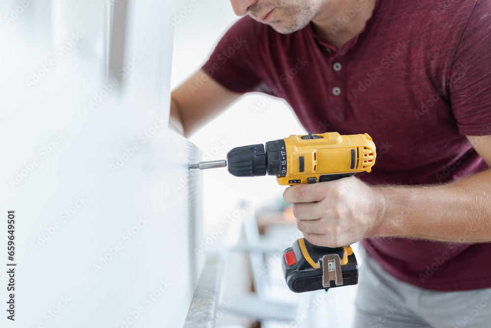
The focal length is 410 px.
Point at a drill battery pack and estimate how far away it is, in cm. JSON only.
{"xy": [318, 266], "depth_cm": 54.7}
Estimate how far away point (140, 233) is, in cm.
42.4
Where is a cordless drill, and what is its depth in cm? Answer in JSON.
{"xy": [307, 170], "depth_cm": 49.5}
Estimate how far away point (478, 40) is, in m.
0.498
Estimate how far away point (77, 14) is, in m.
0.357
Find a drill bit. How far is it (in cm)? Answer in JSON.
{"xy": [208, 164], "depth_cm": 53.5}
